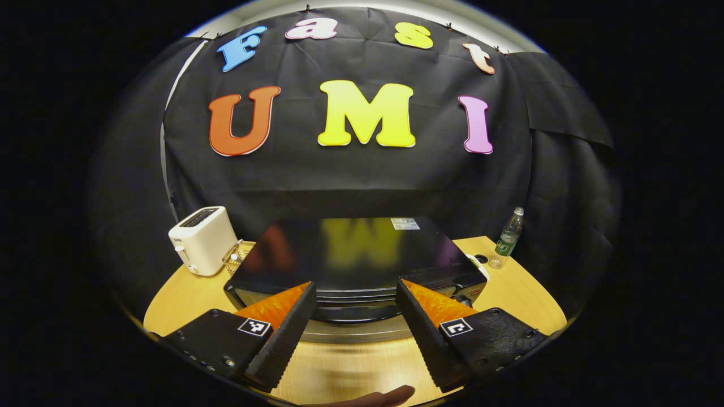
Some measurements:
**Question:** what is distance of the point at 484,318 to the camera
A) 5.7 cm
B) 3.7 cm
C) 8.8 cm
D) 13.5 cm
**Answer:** A

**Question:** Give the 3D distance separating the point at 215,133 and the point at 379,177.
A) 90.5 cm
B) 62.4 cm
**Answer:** B

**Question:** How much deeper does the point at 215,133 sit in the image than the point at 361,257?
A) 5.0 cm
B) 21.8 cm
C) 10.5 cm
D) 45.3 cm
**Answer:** B

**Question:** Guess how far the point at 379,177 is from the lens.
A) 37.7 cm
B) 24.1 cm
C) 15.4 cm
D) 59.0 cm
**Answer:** D

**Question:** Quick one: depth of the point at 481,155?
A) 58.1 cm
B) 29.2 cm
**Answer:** A

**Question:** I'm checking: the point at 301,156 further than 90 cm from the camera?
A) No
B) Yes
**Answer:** A

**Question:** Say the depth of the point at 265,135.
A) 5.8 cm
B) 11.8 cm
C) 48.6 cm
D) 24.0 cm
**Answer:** C

